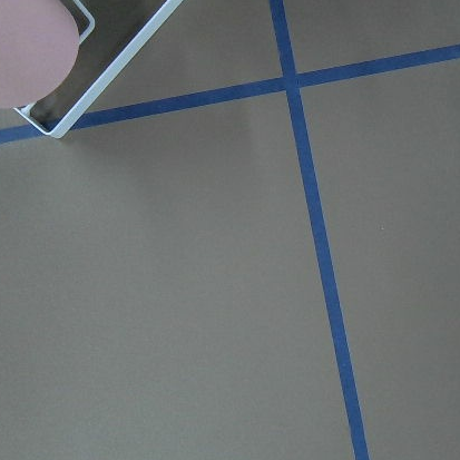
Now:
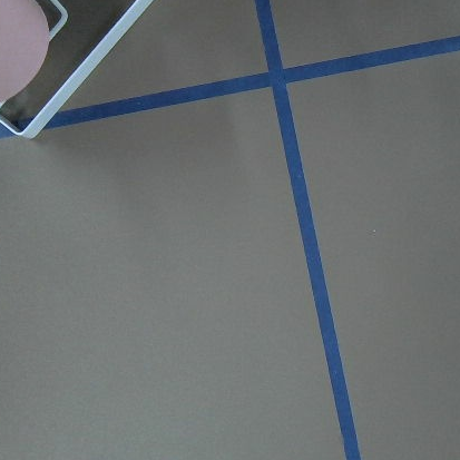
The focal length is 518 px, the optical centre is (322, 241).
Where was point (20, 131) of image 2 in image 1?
[48, 132]
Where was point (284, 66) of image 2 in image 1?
[298, 71]
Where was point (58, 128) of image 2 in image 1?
[84, 129]
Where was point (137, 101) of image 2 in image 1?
[158, 104]
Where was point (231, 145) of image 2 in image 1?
[246, 146]
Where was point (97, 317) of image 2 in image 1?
[117, 309]
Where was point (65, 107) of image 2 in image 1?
[91, 109]
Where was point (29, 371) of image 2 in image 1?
[51, 359]
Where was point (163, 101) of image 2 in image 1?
[182, 104]
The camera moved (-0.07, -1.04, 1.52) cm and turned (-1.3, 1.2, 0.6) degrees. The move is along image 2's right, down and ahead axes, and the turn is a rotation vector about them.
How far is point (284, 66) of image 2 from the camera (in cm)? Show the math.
Match in image 1: (298, 71)
Lens distortion: small
With the camera's turn undone = (298, 71) rotated by (1.3, -1.2, -0.6) degrees = (285, 58)
Shift in y = 58 − 66 = -8 px, too small to triangulate
Depth by eye ≈ 35.2 cm
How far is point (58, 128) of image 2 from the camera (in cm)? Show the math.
Match in image 1: (84, 129)
Lens distortion: small
With the camera's turn undone = (84, 129) rotated by (1.3, -1.2, -0.6) degrees = (68, 118)
Shift in x = 68 − 58 = 10 px
Pixels from centre = 68 − 322 = -254 px
Depth = (focal length × move right − pixels from centre × move ahead) / shift = (518 × (-0.07) − (-254) × 1.52) / 10 = (-36.26 − (-386.08)) / 10 = 349.82 / 10 = 35.0 cm
